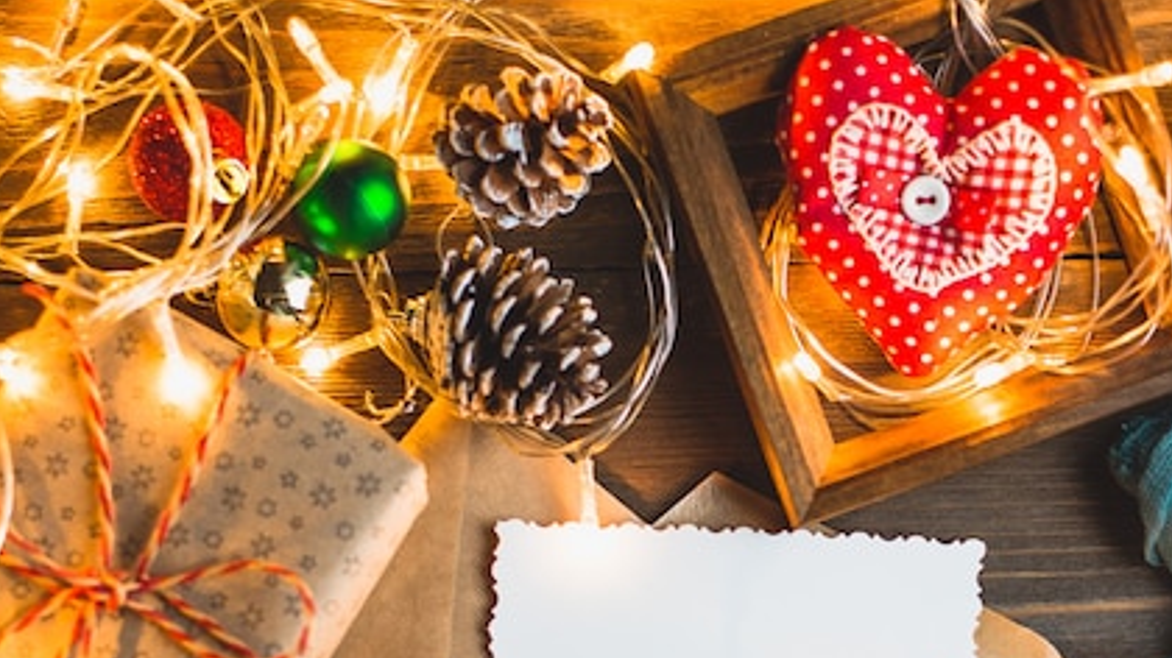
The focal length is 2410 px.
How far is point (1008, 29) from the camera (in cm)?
56.0
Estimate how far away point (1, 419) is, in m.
0.513
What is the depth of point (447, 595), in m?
0.556
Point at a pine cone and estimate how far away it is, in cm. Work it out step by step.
Pixel: (512, 338)
Edge pixels: (442, 263), (581, 411)
Size in pixels = sqrt((581 - 442)**2 + (411 - 263)**2) = 203 px
Physical size ~ 4.5 cm
Distance from the camera = focal length * physical size / size in pixels = 2410 * 4.5 / 203 = 53.4 cm
